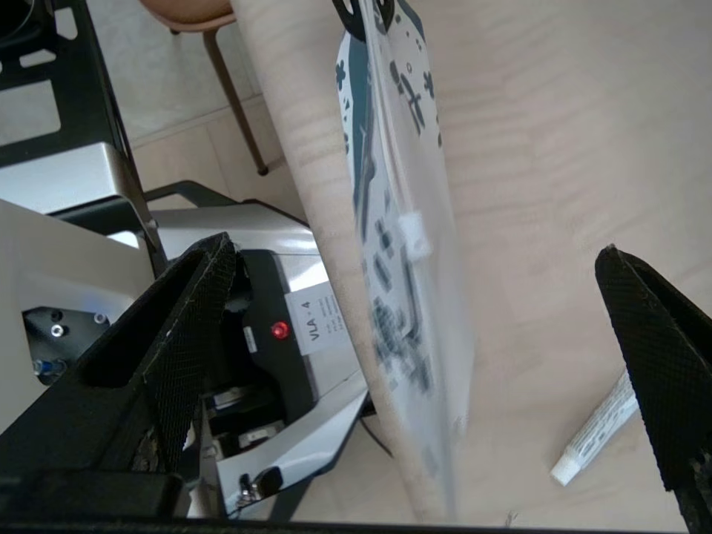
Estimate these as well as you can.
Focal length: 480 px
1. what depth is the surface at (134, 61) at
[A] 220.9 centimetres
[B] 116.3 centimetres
B
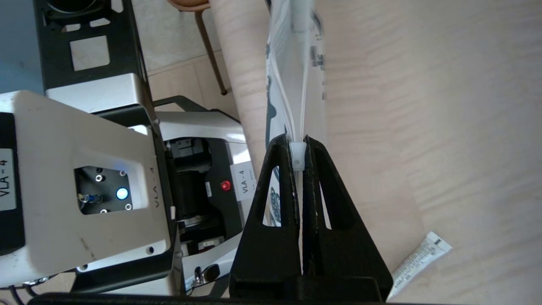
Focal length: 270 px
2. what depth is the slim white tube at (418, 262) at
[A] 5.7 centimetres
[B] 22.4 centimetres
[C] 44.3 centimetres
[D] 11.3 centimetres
B
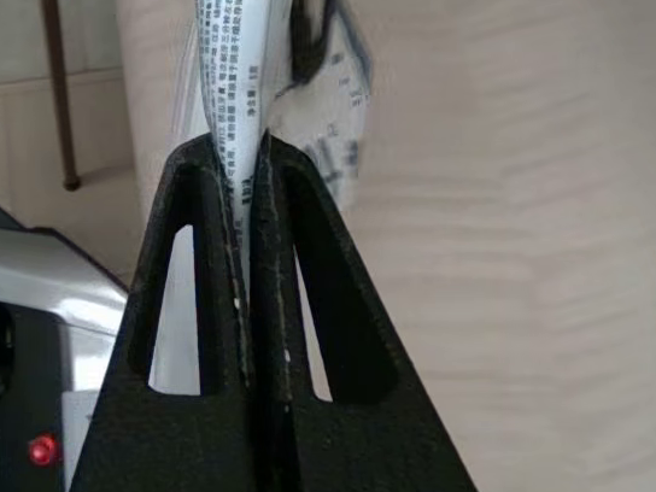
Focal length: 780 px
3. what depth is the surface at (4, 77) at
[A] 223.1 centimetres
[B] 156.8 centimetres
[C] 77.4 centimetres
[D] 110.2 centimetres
D
